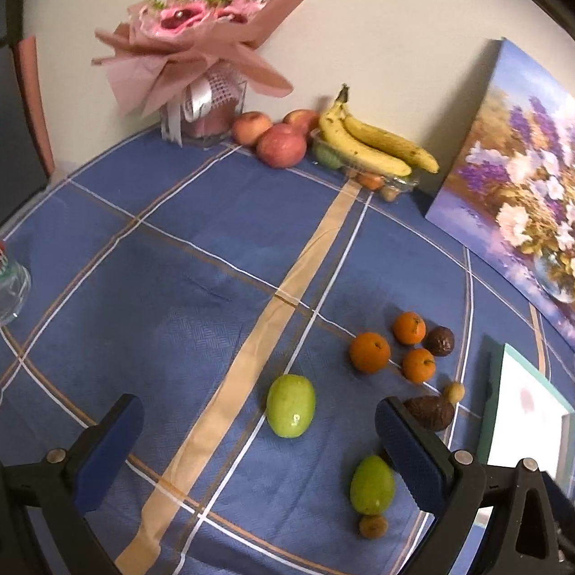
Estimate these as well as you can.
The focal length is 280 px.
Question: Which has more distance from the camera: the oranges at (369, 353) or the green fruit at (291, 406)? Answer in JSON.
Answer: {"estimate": "oranges"}

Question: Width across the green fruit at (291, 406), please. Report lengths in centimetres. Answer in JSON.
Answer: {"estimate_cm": 3.9}

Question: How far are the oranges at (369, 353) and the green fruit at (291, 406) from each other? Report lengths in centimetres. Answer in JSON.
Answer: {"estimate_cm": 9.1}

